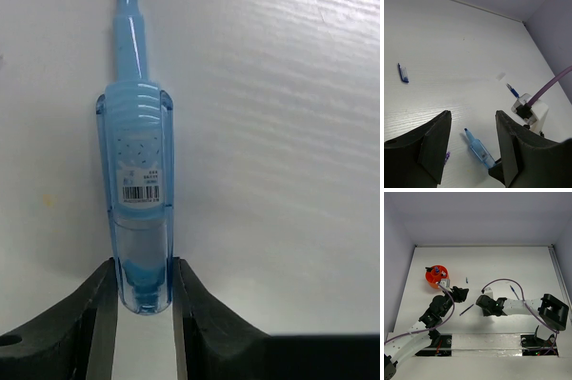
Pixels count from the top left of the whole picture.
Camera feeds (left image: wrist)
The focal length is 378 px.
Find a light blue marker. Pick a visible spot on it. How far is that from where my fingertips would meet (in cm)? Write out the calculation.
Where the fingertips would meet: at (145, 268), depth ≈ 14.9 cm
Light blue marker: at (138, 151), depth ≈ 13.0 cm
Forward = object depth - fingertip depth = 13.0 - 14.9 = -1.9 cm
Right of the fingertips ≈ -0.2 cm
Down from the fingertips ≈ -4.3 cm
Straight-line distance = √(forward² + right² + down²) = √((-1.9)² + (-0.2)² + (-4.3)²) = 4.7 cm
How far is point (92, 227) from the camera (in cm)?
15.8
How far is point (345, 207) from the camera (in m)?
0.146
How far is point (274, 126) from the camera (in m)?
0.139
